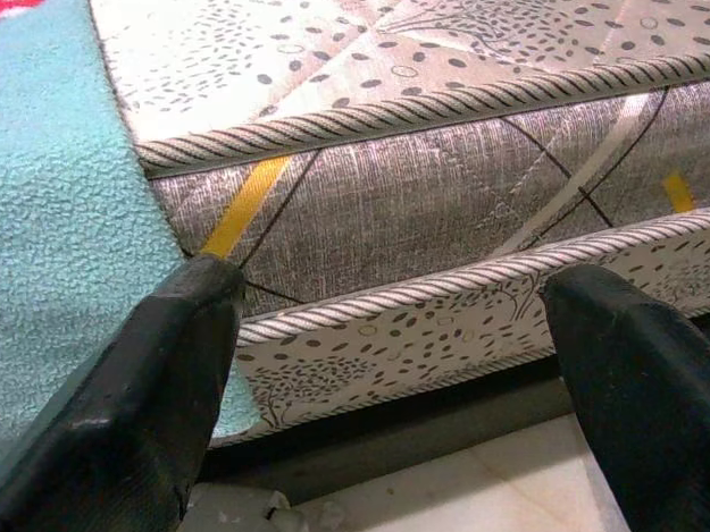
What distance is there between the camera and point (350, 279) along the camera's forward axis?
7.34 inches

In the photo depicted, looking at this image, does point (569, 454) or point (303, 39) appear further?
point (569, 454)

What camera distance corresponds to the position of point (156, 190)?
0.15 metres

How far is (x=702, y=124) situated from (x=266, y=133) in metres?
0.18

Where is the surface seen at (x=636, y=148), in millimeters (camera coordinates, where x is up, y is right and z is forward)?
(50, 118, 190)

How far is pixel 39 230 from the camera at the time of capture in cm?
13.8

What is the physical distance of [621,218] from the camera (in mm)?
213

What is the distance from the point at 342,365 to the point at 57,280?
13.6 cm

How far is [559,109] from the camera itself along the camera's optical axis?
0.592ft

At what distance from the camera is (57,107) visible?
0.16 meters

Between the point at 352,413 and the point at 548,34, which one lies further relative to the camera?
the point at 352,413

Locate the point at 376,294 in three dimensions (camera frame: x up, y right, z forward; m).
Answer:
(-0.012, 0.009, 0.192)

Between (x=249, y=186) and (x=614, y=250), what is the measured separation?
0.17 m

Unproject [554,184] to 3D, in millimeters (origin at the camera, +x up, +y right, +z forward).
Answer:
(34, 83, 188)

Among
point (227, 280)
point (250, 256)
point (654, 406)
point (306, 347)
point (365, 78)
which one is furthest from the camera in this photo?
point (306, 347)

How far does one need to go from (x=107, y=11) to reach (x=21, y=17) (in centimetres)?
3.5

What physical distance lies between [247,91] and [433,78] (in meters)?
0.07

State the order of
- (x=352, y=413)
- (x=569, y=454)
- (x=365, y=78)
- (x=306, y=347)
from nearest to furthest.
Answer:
(x=365, y=78) < (x=306, y=347) < (x=352, y=413) < (x=569, y=454)

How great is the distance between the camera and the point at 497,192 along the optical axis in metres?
0.18

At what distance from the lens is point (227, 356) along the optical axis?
9.1cm

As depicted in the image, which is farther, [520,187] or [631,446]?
[520,187]

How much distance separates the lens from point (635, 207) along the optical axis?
211mm

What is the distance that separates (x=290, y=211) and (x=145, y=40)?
11.4cm
